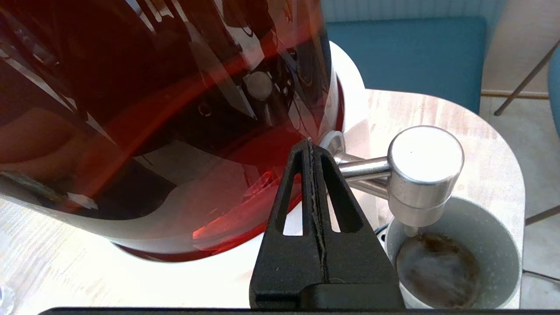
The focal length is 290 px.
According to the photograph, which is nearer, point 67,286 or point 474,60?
point 67,286

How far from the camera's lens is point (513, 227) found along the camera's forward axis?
310 millimetres

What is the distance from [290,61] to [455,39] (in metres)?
1.036

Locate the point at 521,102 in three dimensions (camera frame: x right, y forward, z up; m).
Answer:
(1.023, 1.197, 0.249)

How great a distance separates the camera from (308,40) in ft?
0.415

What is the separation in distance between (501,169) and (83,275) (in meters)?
0.618

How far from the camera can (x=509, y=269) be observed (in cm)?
18.0

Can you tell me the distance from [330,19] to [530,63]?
29.83 inches

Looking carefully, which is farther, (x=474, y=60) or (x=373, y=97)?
(x=474, y=60)

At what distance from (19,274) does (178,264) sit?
54.8 centimetres

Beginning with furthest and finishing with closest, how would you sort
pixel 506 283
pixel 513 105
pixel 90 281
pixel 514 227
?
pixel 513 105 > pixel 90 281 > pixel 514 227 > pixel 506 283

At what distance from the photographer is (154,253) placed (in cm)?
14.7

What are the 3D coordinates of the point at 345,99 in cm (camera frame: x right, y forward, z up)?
(4.0, 17.3, 3.7)

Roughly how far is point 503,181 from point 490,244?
0.189 m

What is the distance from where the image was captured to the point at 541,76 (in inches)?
43.30

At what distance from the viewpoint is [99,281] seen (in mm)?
438

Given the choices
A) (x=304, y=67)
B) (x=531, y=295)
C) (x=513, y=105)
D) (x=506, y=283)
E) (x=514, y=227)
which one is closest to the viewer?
(x=304, y=67)

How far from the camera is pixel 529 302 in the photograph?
0.835 m

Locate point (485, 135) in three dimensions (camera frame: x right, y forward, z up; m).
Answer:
(0.271, 0.373, 0.033)

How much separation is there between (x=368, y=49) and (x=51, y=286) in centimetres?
106.3

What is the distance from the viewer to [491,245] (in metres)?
0.195

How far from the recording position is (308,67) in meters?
0.131
